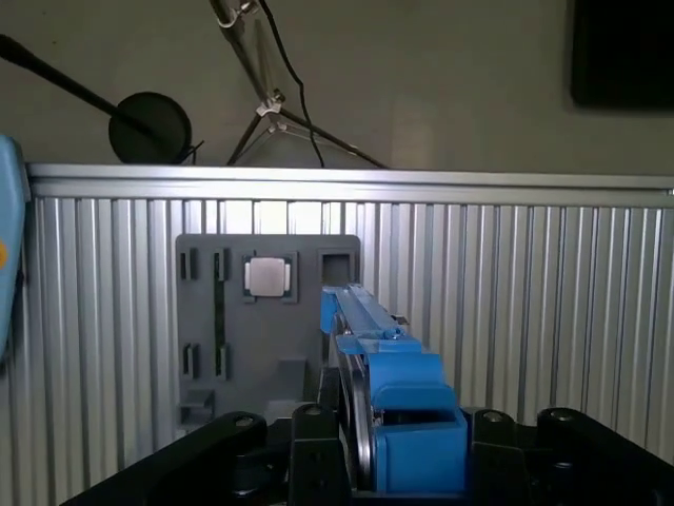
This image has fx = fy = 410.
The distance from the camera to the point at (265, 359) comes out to 47.4 cm.
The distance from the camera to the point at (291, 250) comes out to 46.5 cm.
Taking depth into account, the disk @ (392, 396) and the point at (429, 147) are 128.9 cm apart.
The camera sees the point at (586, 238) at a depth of 49.0 cm.
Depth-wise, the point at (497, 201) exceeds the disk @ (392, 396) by 38.0 cm.
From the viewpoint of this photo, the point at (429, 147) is 130.4 cm away.
